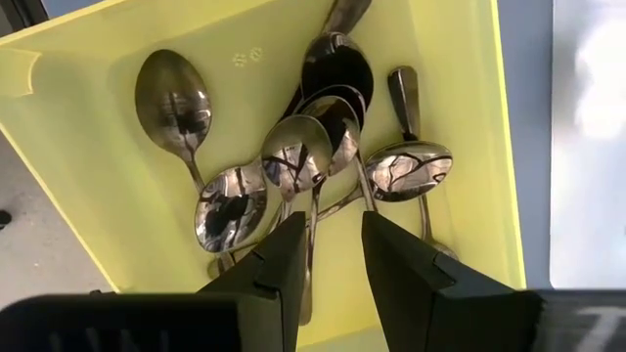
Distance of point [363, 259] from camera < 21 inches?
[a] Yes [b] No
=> a
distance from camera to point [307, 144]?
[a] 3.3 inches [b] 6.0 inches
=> b
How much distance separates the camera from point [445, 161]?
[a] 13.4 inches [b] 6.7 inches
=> b
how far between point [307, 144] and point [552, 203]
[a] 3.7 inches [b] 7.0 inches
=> b
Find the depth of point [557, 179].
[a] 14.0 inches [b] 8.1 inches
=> b
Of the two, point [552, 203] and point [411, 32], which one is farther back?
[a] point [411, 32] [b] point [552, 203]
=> b
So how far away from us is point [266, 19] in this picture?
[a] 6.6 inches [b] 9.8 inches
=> a
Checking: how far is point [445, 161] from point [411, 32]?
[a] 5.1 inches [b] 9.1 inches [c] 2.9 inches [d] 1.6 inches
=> c
